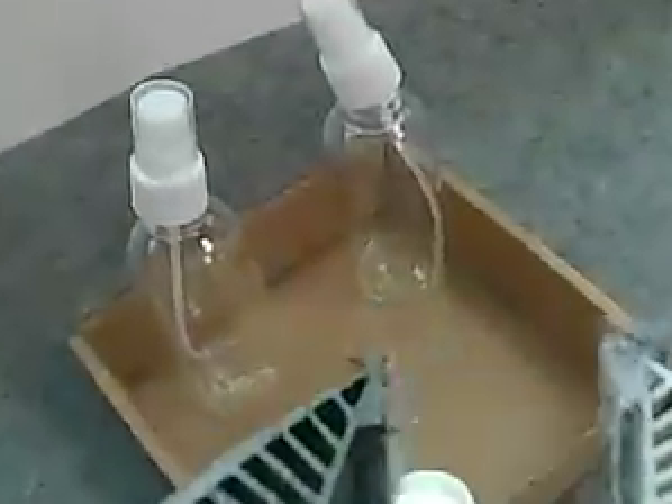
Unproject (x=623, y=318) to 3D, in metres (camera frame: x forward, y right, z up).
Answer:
(0.351, 0.101, -0.023)

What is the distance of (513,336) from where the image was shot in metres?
0.397

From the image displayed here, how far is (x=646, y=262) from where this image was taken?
0.411 m

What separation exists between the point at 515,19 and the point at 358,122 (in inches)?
7.99

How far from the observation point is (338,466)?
116mm

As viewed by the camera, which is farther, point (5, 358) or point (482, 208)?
point (5, 358)

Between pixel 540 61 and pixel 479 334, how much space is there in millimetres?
164

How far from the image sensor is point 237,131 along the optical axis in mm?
490

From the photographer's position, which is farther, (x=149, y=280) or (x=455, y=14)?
(x=455, y=14)

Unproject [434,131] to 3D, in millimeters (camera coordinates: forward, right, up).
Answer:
(474, 46, 57)

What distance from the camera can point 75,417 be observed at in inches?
16.01

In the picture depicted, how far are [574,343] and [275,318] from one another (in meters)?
0.122

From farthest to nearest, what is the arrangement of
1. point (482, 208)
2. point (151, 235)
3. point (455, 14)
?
point (455, 14) > point (482, 208) > point (151, 235)

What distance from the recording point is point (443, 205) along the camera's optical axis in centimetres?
41.0

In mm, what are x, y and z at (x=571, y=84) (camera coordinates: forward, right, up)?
(482, 114, 81)

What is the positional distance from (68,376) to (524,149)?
0.722ft

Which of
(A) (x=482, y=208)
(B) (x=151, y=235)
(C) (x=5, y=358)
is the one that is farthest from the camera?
(C) (x=5, y=358)

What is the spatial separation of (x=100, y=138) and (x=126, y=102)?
25mm

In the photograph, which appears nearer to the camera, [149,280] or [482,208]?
[149,280]

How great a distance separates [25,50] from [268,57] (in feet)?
0.378

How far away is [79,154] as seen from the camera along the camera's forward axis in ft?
1.633

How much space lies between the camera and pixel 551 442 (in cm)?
36.7

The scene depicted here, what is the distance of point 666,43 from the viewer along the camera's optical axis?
49.0 cm
